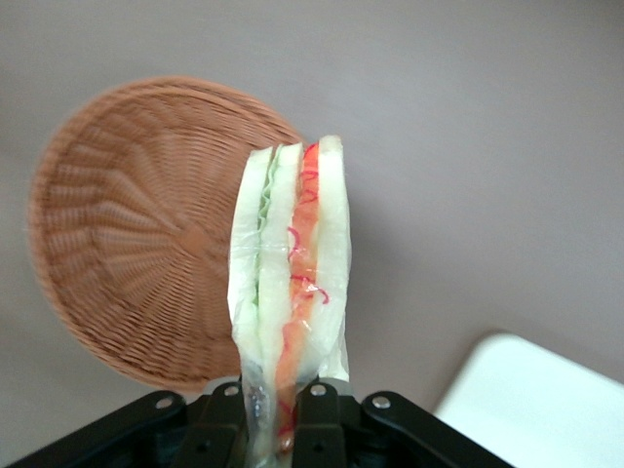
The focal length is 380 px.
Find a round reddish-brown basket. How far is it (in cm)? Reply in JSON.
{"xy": [137, 177], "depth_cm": 37.1}
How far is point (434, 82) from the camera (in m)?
0.35
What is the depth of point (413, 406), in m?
0.11
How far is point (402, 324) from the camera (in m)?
0.40
